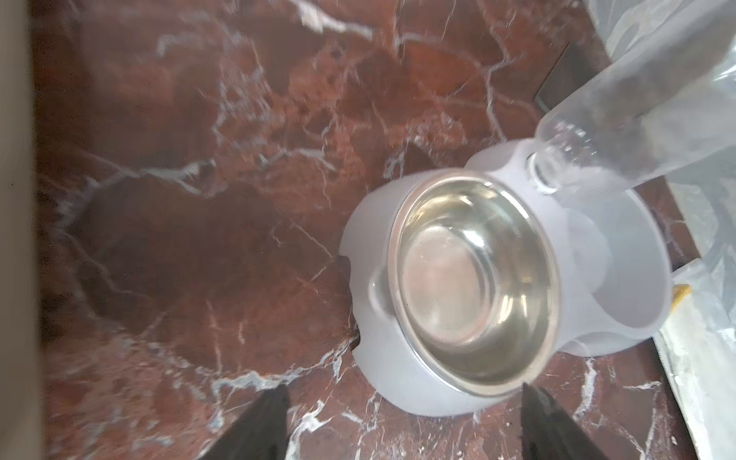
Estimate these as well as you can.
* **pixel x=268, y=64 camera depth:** 0.262 metres
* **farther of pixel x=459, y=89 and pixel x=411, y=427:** pixel x=459, y=89
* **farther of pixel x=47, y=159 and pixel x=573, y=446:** pixel x=47, y=159
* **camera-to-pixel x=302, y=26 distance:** 0.281 metres
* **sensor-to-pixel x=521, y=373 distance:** 0.205 metres
